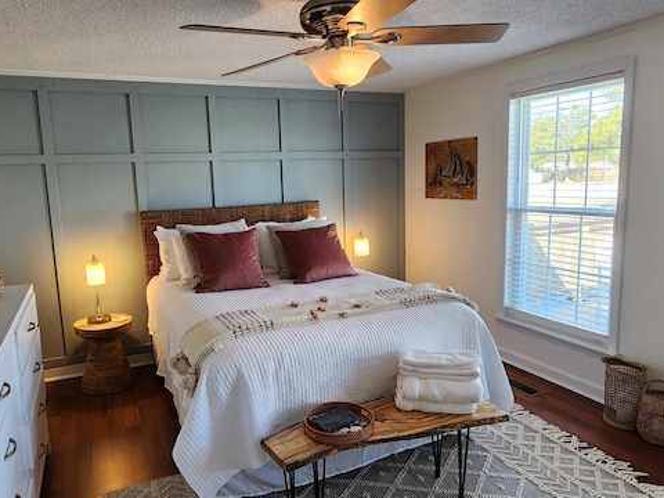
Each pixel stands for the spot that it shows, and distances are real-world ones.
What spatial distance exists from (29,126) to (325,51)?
8.75ft

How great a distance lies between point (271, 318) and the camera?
2522mm

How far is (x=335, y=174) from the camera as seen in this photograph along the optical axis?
470 cm

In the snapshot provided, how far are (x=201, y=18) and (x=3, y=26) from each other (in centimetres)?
101

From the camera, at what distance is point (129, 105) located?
379cm

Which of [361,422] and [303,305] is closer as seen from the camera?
[361,422]

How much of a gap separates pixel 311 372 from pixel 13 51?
261 cm

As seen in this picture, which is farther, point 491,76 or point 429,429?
point 491,76

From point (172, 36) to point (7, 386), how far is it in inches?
77.2

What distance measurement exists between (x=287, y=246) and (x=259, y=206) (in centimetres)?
70

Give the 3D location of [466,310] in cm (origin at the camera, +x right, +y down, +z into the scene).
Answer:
(75, 35, 283)

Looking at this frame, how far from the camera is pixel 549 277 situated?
360 centimetres

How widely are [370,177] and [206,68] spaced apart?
1947 millimetres

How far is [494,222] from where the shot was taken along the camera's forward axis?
3983 mm

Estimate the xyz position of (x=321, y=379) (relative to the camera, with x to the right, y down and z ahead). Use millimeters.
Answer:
(-51, 617, 2341)

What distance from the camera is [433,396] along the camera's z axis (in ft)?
7.50

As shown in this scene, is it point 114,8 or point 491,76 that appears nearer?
point 114,8

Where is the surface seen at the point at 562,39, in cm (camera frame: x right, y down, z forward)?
(143, -130, 317)

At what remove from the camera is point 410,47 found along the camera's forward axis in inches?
125

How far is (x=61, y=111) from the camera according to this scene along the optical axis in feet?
11.8

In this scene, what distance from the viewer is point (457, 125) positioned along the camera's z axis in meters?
4.27

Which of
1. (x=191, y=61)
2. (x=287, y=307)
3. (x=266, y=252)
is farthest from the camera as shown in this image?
(x=266, y=252)

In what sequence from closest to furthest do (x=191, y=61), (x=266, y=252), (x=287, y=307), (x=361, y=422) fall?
(x=361, y=422), (x=287, y=307), (x=191, y=61), (x=266, y=252)
